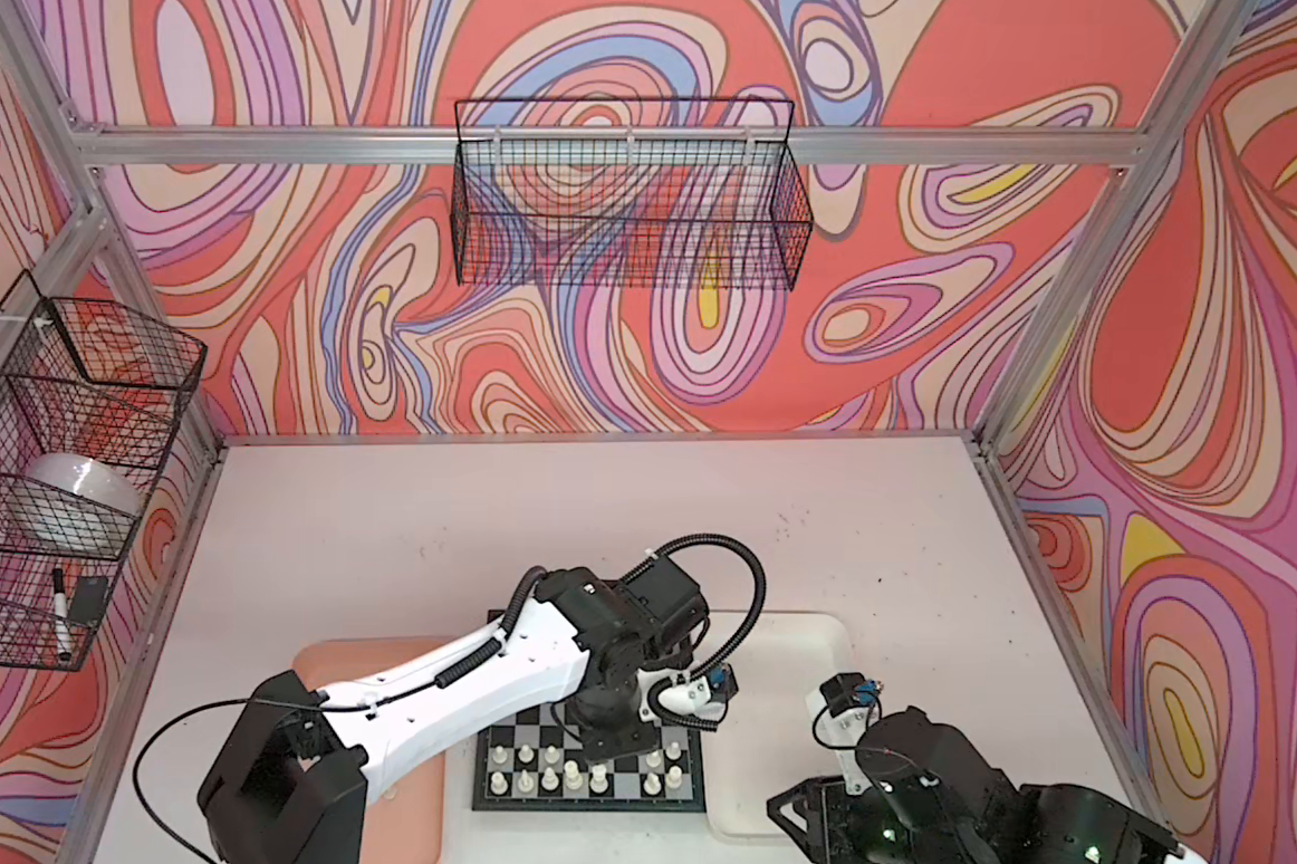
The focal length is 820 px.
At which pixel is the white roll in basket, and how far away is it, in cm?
(74, 501), 71.1 cm
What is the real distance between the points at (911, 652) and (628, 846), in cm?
43.2
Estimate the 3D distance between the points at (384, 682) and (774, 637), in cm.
63.1
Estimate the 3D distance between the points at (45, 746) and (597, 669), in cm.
66.6
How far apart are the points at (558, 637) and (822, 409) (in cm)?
84.6
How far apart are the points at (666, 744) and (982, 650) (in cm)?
43.3
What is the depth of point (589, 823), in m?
0.869
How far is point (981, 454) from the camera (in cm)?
127.6
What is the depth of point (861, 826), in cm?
62.1
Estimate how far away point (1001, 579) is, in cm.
108.3
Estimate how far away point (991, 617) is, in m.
1.050
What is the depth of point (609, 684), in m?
0.614
